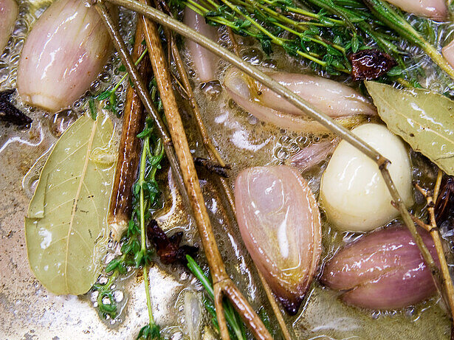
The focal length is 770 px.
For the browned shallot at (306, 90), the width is 0.018 m.
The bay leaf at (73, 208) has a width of 0.024 m.
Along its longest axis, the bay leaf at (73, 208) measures 0.061 m.
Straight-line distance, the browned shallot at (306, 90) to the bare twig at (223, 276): 0.068 m.
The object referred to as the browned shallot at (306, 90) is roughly 0.049 m long.
